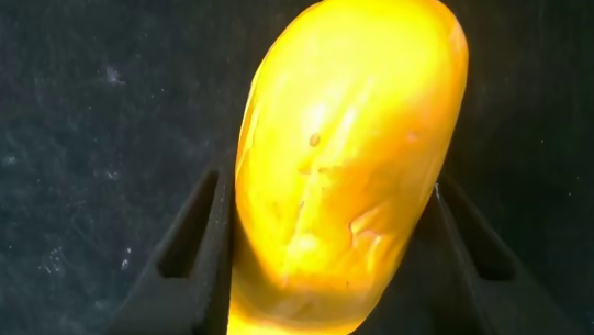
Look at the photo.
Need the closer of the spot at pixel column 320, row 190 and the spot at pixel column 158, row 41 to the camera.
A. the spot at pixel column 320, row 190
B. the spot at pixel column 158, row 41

A

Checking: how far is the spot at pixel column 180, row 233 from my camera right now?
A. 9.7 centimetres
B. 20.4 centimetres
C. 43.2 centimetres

A

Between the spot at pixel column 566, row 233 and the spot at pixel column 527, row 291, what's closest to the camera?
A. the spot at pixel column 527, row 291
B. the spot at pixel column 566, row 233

A

